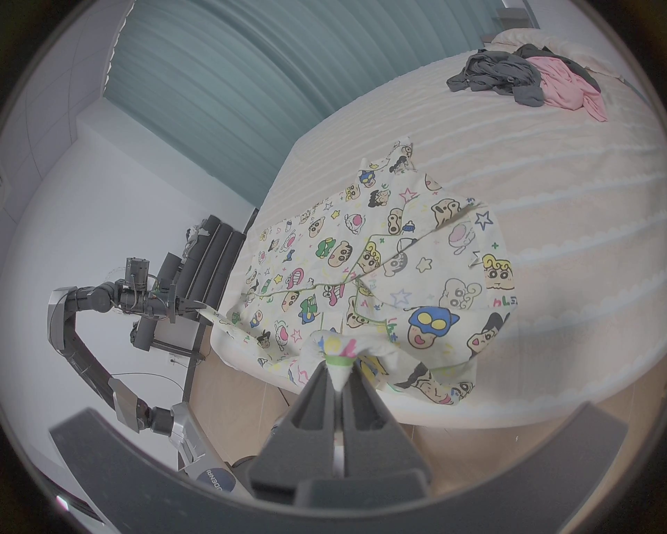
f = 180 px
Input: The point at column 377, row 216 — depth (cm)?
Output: 30.7 cm
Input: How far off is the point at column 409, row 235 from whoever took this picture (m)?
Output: 0.247 m
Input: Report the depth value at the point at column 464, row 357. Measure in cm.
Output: 14.2 cm
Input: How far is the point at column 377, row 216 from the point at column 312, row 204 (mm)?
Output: 251 mm
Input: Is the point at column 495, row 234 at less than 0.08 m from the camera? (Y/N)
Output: N
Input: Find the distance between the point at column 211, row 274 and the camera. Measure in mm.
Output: 1784 mm
